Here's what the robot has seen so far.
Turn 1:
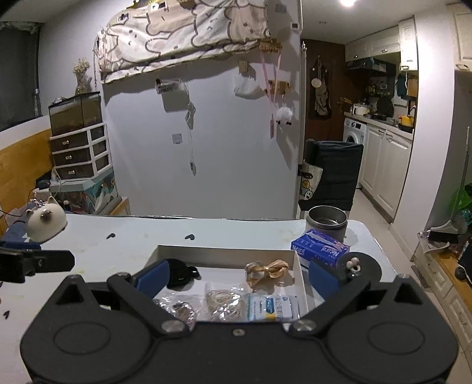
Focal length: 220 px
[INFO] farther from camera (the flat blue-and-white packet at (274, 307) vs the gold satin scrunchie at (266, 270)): The gold satin scrunchie
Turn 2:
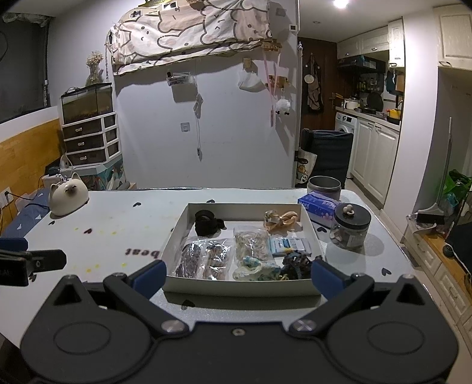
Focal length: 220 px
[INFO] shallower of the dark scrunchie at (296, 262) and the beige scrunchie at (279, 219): The dark scrunchie
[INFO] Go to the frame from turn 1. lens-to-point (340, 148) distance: 121.6 cm
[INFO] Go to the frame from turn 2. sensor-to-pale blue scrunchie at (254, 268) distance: 40.8 cm
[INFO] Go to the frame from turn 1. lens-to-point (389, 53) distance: 156.5 cm
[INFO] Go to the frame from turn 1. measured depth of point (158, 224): 67.7 cm
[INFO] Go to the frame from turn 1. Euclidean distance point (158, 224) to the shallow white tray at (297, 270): 45.1 cm
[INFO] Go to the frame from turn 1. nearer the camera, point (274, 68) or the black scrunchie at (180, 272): The black scrunchie at (180, 272)
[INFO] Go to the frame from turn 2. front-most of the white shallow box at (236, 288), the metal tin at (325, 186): The white shallow box
